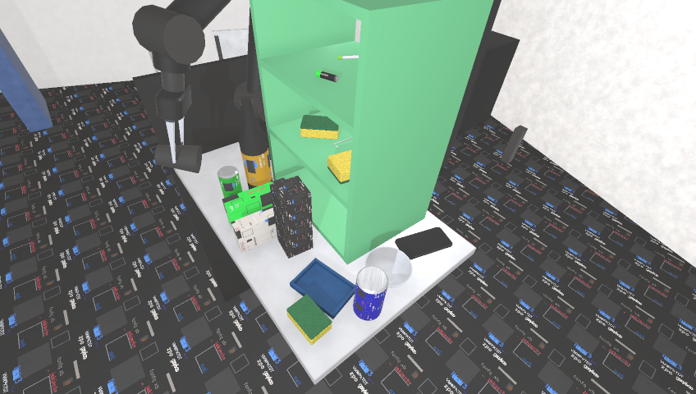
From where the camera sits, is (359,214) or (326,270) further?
(326,270)

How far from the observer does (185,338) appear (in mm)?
1550

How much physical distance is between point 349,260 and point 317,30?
0.589 metres

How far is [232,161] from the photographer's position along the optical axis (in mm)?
1110

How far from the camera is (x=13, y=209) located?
2.079 metres

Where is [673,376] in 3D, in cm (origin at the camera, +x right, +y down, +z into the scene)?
(155.6, 85.7, 154.4)

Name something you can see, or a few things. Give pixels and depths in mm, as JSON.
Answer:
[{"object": "cup", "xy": [181, 157], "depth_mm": 846}, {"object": "bottle", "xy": [254, 147], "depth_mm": 871}, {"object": "can", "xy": [229, 180], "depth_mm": 855}]

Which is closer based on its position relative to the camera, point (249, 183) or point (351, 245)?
point (351, 245)

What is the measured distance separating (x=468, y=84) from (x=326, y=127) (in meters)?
1.656

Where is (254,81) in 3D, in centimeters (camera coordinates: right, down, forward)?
(-27.9, -34.5, 96.6)

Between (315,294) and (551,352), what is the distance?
1.470 m

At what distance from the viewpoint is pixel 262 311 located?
167.0 cm

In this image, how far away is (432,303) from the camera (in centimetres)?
175.5

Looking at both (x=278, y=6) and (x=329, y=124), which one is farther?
(x=329, y=124)

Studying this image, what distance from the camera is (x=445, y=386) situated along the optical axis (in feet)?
4.788

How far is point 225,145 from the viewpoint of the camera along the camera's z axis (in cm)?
116.9

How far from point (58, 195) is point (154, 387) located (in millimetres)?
1608

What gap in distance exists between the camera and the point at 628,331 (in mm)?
1698
